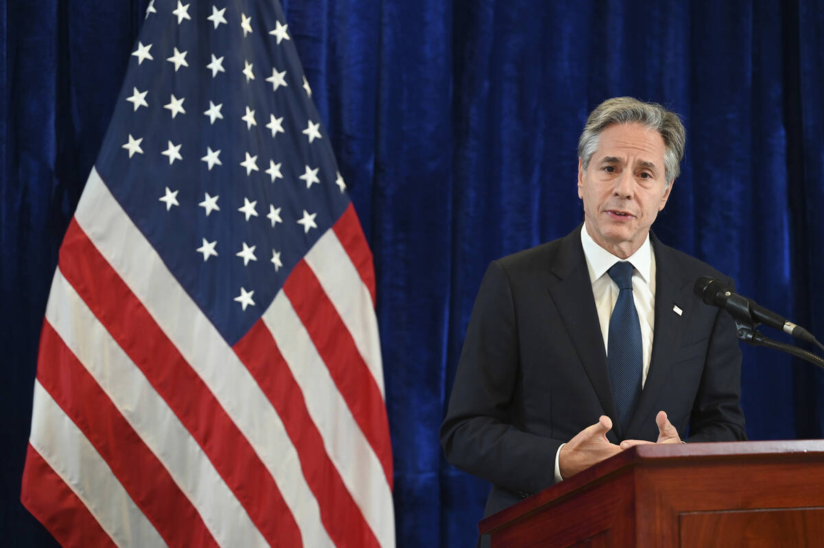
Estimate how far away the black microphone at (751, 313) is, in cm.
378.6
